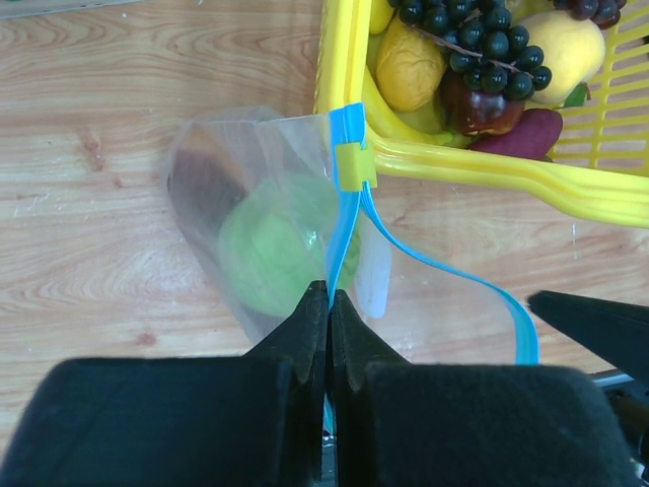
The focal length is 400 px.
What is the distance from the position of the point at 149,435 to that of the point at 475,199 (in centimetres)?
42.6

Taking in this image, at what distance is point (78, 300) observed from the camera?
1.130 ft

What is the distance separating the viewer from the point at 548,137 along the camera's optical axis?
0.371m

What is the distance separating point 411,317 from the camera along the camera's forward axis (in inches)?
16.37

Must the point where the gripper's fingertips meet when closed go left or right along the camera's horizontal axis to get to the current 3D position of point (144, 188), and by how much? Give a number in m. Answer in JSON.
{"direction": "left", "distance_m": 0.163}

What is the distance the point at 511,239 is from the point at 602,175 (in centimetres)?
27.6

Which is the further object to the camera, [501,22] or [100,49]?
[100,49]

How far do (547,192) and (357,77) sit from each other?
8.9 cm

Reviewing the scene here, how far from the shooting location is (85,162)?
0.334 metres

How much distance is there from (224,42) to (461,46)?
20.2 centimetres

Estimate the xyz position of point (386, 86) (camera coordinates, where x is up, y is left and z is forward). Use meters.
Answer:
(0.139, -0.049, 0.343)

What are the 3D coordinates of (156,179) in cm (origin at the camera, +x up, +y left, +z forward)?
(6.0, 15.4, 34.8)

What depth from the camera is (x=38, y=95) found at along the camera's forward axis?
32.2cm

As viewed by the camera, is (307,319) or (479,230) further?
(479,230)

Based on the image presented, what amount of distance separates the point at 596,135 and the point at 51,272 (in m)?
0.506

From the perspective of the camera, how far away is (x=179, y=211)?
1.162 ft

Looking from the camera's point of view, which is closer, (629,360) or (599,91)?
(629,360)

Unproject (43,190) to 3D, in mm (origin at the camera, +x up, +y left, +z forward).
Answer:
(48, 243, 330)

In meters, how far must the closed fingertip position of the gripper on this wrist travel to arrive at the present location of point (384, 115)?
0.242

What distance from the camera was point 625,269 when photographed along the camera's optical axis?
47.1 cm

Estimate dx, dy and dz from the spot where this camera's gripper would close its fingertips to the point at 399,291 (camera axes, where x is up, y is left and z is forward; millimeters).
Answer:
(-27, -71, 260)

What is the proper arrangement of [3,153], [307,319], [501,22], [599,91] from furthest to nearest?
[599,91] > [3,153] > [501,22] > [307,319]

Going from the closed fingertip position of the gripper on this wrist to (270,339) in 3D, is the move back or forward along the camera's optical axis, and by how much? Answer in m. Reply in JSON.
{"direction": "back", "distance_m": 0.056}

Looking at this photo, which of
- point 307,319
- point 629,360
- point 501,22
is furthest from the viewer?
point 501,22

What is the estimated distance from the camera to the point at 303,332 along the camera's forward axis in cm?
9.8

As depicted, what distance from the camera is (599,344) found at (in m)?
0.146

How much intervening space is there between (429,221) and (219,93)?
23.6 cm
